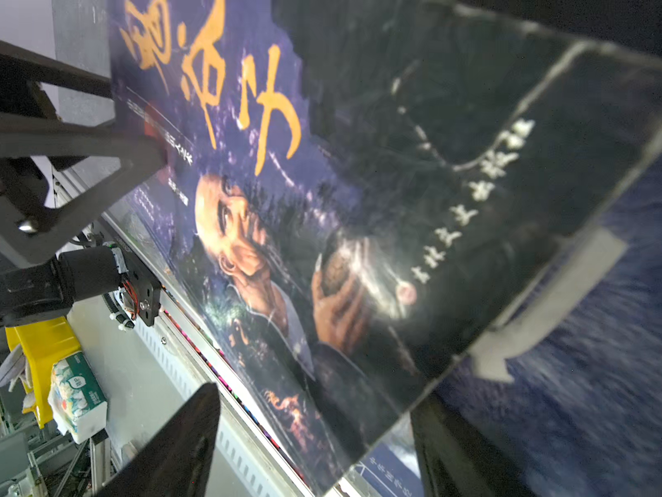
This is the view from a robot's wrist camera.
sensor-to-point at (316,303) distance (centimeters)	10.3
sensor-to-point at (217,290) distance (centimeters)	14.7
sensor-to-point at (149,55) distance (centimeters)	11.9
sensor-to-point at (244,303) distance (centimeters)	13.4
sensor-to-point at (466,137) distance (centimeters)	5.7
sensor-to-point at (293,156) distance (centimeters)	8.5
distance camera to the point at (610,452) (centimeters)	7.1
